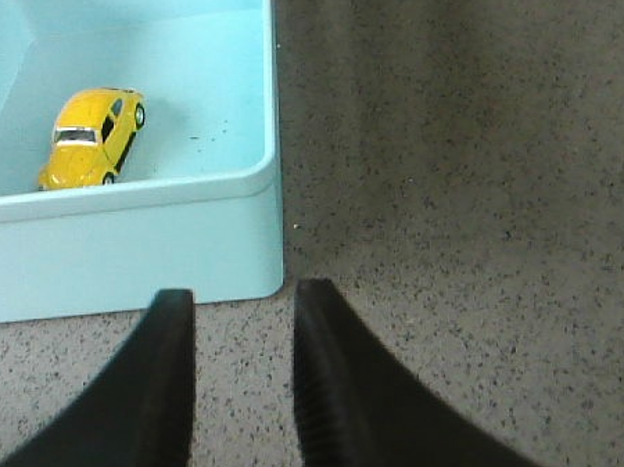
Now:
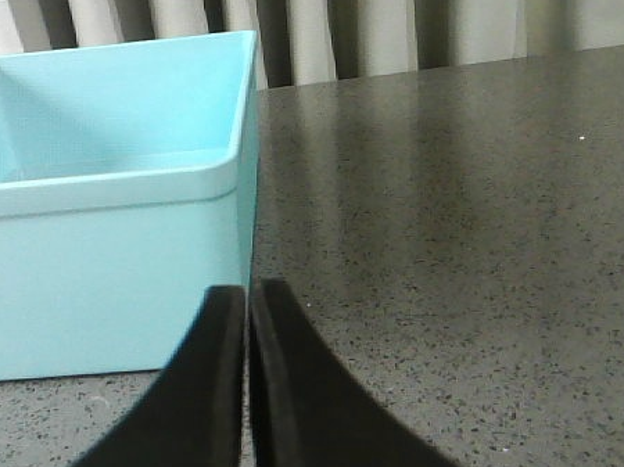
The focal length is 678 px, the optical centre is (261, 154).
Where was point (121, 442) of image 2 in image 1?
on the gripper
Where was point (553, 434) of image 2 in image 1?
[545, 369]
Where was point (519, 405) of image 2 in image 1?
[518, 338]
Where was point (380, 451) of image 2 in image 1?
on the gripper
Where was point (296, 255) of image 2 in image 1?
[320, 162]
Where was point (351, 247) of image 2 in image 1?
[372, 151]
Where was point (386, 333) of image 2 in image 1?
[406, 258]
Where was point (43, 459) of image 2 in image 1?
hidden
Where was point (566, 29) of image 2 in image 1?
out of view
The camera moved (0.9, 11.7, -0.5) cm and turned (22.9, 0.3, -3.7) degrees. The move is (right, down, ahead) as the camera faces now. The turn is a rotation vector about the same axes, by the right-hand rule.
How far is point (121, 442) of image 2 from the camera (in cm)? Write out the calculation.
Same point in image 1: it moves with the camera, so can't triangulate
Depth by eye ≈ 7.0 cm
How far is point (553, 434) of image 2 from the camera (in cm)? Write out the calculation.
Same point in image 1: (545, 369)
Lens distortion: small
With the camera's turn undone = (545, 369) rotated by (-22.9, -0.3, 3.7) degrees = (586, 757)
Disparity in y = 757 − 434 = 323 px
Pixels from centre = 757 − 154 = 603 px
Depth = (focal length × move down − pixels from centre × move ahead) ÷ disparity = (678 × 11.7 − 603 × (-0.5)) ÷ 323 = (7932.6 − (-301.5)) ÷ 323 = 8234.1 ÷ 323 = 25.5 cm
